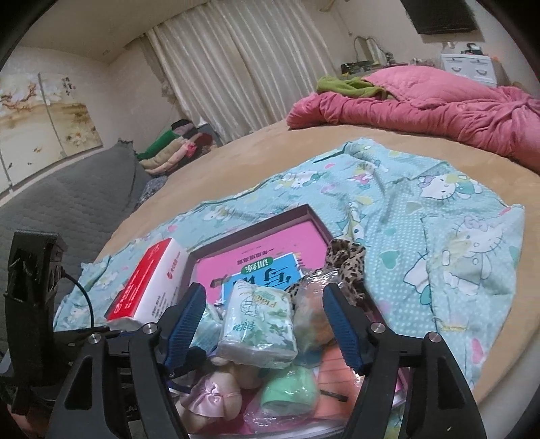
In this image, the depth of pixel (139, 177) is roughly 1539 mm.
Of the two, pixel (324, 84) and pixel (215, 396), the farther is pixel (324, 84).
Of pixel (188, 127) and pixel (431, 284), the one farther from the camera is pixel (188, 127).
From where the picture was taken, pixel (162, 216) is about 742 mm away.
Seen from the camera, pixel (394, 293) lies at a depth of 178 mm.
